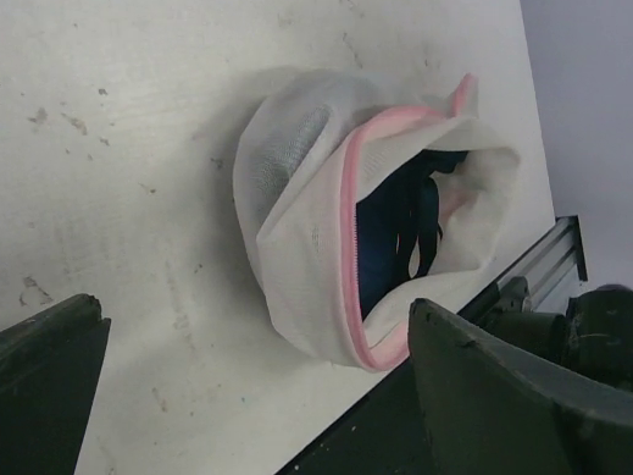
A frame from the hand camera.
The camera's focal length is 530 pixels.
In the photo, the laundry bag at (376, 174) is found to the right of the gripper.
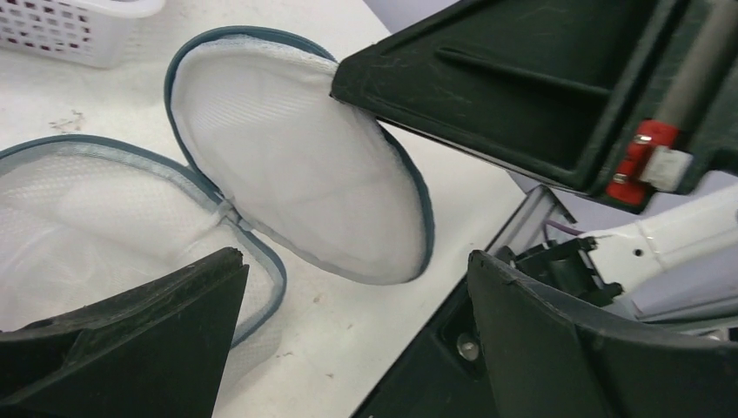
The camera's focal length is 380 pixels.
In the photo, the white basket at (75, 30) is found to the left of the gripper.
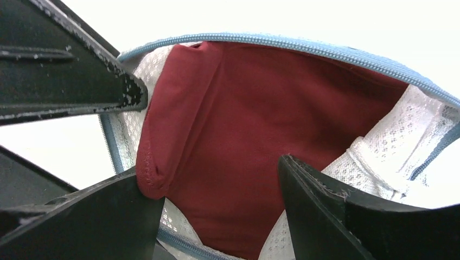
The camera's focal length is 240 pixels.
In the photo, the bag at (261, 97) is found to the right of the gripper.
